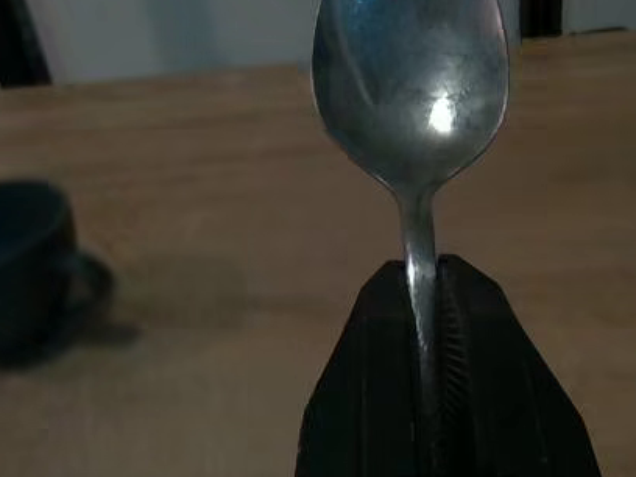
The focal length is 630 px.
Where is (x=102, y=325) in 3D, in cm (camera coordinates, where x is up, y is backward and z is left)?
(-3.9, -29.4, 9.7)

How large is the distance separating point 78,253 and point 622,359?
0.27 meters

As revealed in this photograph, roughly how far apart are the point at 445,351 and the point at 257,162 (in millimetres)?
345

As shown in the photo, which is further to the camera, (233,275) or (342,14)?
(233,275)

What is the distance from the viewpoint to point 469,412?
71 mm

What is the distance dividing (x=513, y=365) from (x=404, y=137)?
52 mm

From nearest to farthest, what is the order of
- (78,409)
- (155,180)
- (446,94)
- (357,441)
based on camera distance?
(357,441)
(446,94)
(78,409)
(155,180)

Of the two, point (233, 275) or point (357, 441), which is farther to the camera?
point (233, 275)

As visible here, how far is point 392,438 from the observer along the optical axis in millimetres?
68

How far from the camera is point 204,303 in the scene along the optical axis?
11.72 inches

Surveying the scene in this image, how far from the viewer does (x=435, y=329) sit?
3.77 inches

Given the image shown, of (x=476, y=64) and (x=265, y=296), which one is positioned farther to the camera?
(x=265, y=296)

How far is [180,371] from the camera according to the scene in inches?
10.31

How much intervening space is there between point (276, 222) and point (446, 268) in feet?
0.84

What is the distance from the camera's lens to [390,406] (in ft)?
0.23

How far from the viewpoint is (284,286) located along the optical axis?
11.84 inches

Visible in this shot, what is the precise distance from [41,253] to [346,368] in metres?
0.22

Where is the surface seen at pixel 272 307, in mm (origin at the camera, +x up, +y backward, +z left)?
(-31, -288, 20)

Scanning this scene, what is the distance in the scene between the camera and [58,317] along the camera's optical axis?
0.987 feet

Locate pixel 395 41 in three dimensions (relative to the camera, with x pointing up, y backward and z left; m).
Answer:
(0.037, -0.115, -0.014)

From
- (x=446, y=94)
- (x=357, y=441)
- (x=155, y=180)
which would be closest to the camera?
(x=357, y=441)

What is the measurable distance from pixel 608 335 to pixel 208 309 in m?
0.17

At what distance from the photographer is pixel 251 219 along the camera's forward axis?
35.9 centimetres
